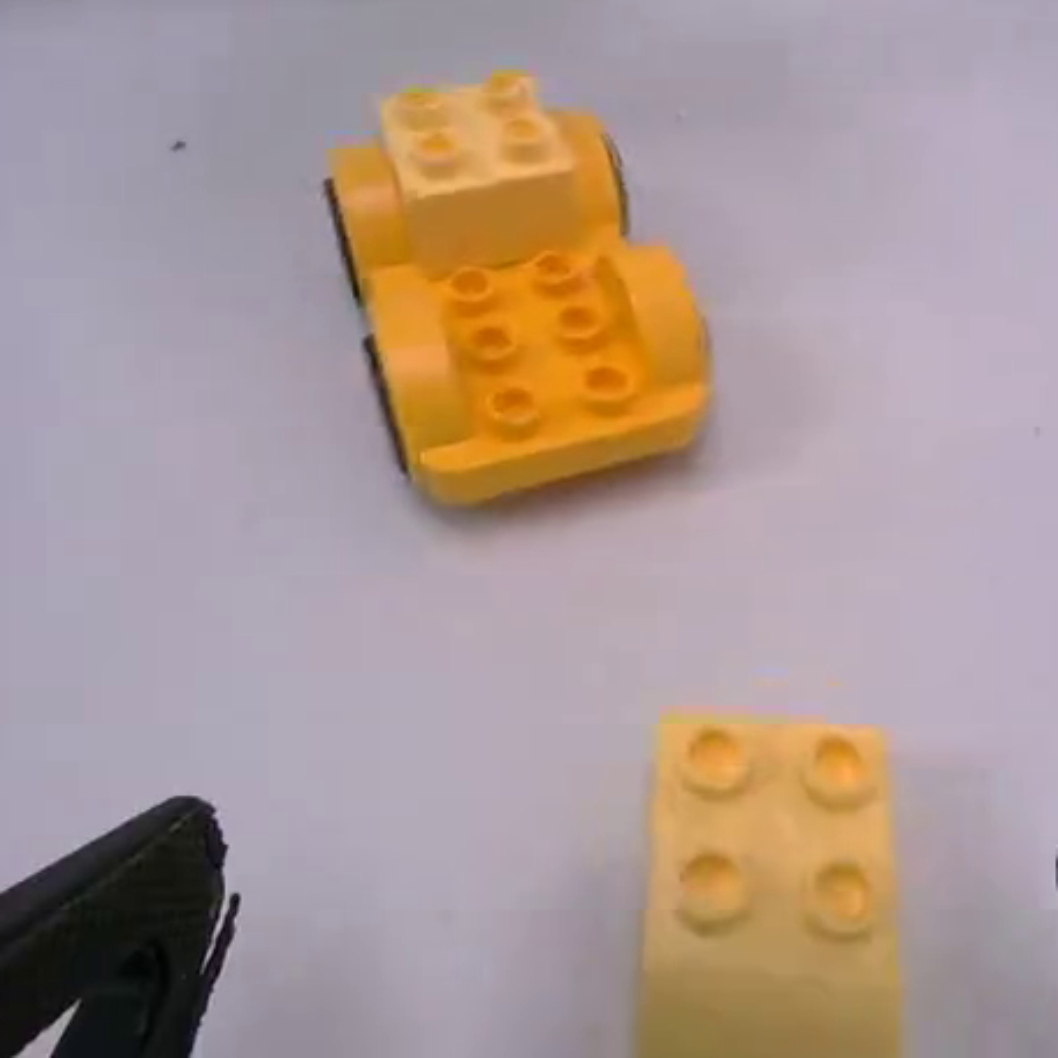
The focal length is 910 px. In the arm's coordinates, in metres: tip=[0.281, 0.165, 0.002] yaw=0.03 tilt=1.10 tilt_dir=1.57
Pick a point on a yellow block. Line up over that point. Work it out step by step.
Yellow block: pixel (476, 170)
Going straight down, the gripper lands at: (644, 894)
Error right in the image: about -0.031 m
Error up in the image: about 0.125 m
Image right, in the arm's axes = (cos(yaw), sin(yaw)) = (cos(0.03), sin(0.03)) = (1.000, 0.030)
Image up, in the arm's axes = (-sin(yaw), cos(yaw)) = (-0.030, 1.000)
Move = error right * image right + error up * image up = -0.031 * (1.000, 0.030) + 0.125 * (-0.030, 1.000) = (-0.035, 0.124) m
New position = tip + move = (0.281, 0.165) + (-0.035, 0.124) = (0.246, 0.289) m
Length of the move = sqrt((-0.035)^2 + 0.124^2) = 0.129 m
Already lined up (within 0.02 m)? 0.129 >= 0.02, so no
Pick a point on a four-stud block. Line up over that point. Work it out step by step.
Four-stud block: pixel (773, 919)
Going straight down, the gripper lands at: (644, 894)
Error right in the image: about 0.015 m
Error up in the image: about -0.002 m
Image right, in the arm's axes = (cos(yaw), sin(yaw)) = (cos(0.03), sin(0.03)) = (1.000, 0.030)
Image up, in the arm's axes = (-sin(yaw), cos(yaw)) = (-0.030, 1.000)
Move = error right * image right + error up * image up = 0.015 * (1.000, 0.030) + (-0.002) * (-0.030, 1.000) = (0.015, -0.002) m
New position = tip + move = (0.281, 0.165) + (0.015, -0.002) = (0.296, 0.163) m
Length of the move = sqrt(0.015^2 + (-0.002)^2) = 0.015 m
Already lined up (within 0.02 m)? 0.015 < 0.02, so yes
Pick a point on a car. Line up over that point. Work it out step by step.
Car: pixel (560, 374)
Going straight down, the gripper lands at: (644, 894)
Error right in the image: about -0.015 m
Error up in the image: about 0.090 m
Image right, in the arm's axes = (cos(yaw), sin(yaw)) = (cos(0.03), sin(0.03)) = (1.000, 0.030)
Image up, in the arm's axes = (-sin(yaw), cos(yaw)) = (-0.030, 1.000)
Move = error right * image right + error up * image up = -0.015 * (1.000, 0.030) + 0.090 * (-0.030, 1.000) = (-0.018, 0.090) m
New position = tip + move = (0.281, 0.165) + (-0.018, 0.090) = (0.263, 0.255) m
Length of the move = sqrt((-0.018)^2 + 0.090^2) = 0.092 m
Already lined up (within 0.02 m)? 0.092 >= 0.02, so no
